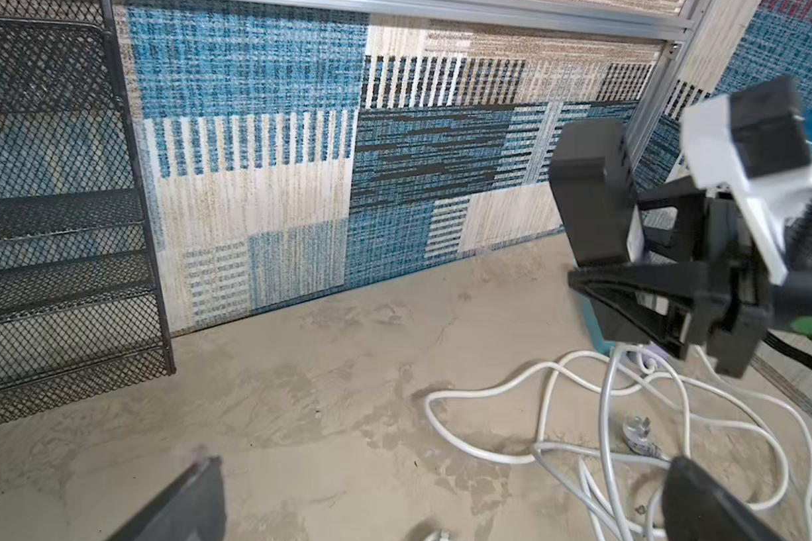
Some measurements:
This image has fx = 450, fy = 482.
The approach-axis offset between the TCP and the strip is 6.4 inches.
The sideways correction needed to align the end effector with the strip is 3.2 inches to the right.
